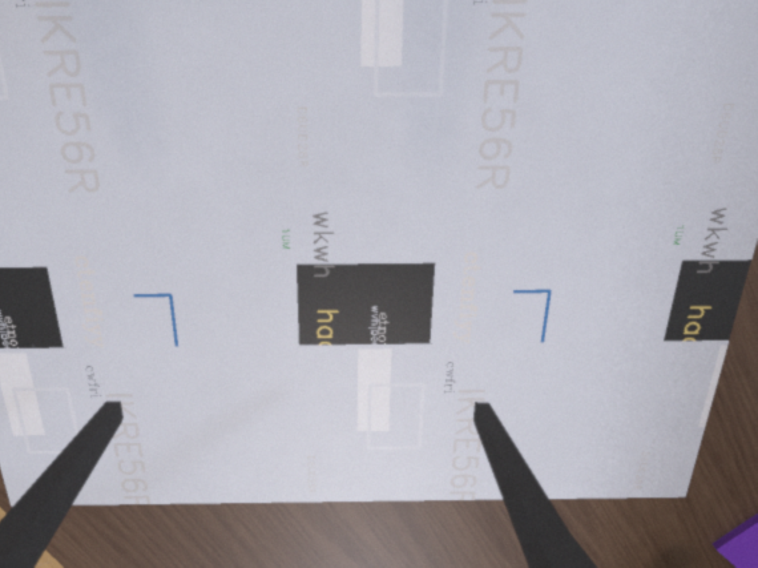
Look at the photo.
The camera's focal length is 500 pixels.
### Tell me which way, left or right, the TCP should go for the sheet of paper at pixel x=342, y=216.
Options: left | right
right

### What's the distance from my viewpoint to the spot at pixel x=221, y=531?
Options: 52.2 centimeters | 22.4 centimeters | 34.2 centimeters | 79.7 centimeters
22.4 centimeters

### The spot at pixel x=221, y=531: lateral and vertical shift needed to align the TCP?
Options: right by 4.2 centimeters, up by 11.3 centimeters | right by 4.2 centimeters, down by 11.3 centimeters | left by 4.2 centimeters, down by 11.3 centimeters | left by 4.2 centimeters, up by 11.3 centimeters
left by 4.2 centimeters, down by 11.3 centimeters

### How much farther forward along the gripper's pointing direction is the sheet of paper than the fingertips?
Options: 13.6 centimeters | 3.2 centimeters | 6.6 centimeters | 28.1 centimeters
6.6 centimeters

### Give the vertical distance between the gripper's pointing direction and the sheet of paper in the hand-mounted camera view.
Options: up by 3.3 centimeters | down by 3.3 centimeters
up by 3.3 centimeters

